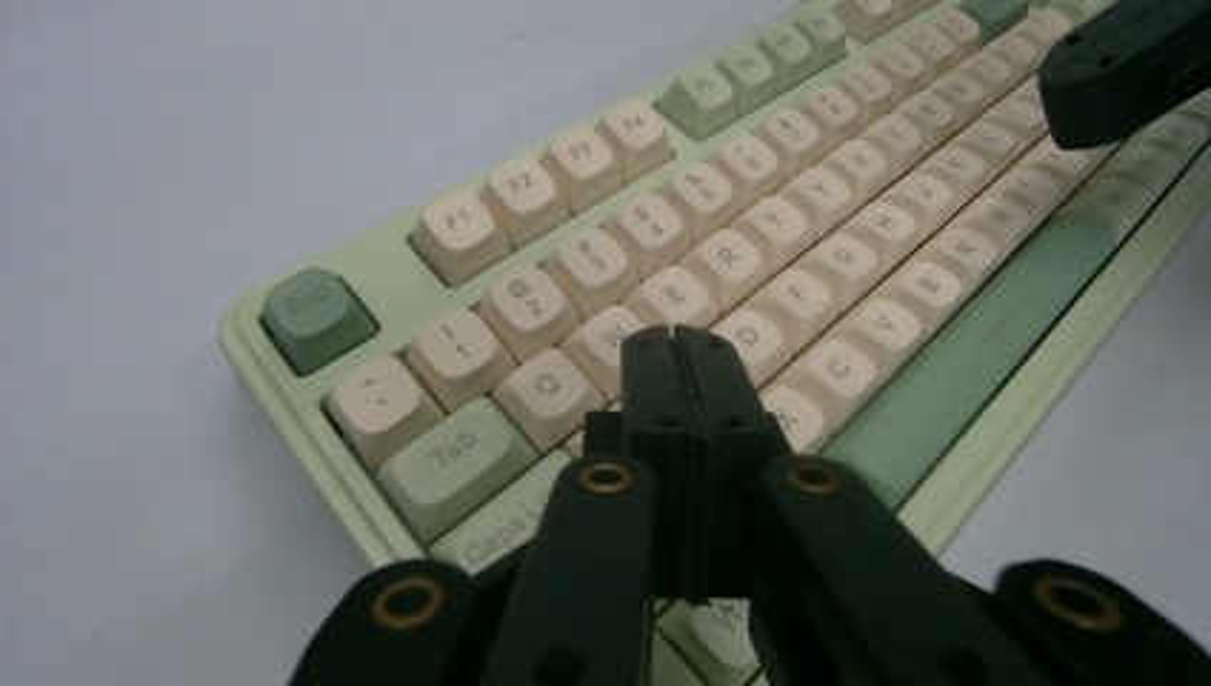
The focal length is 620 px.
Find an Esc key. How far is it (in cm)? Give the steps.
Position in the image: (312, 315)
Edges: (275, 341), (353, 293)
Size in pixels = √((353 − 275)² + (341 − 293)²) = 92 px
True size ≈ 1.9 cm
Depth = focal length × true size / size in pixels = 620 × 1.9 / 92 = 12.8 cm
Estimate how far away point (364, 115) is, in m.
0.23
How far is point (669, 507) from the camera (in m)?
0.08
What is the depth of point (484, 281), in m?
0.15
